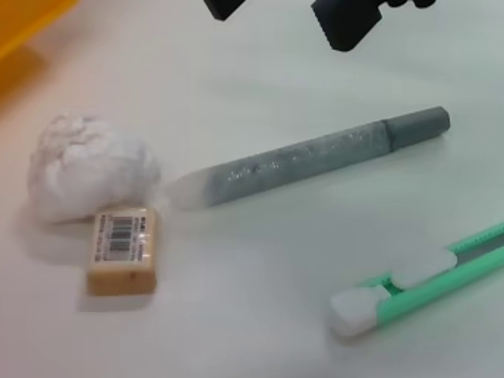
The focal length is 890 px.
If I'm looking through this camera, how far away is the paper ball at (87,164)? It's about 32.1 cm away.
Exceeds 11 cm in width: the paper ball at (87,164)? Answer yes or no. no
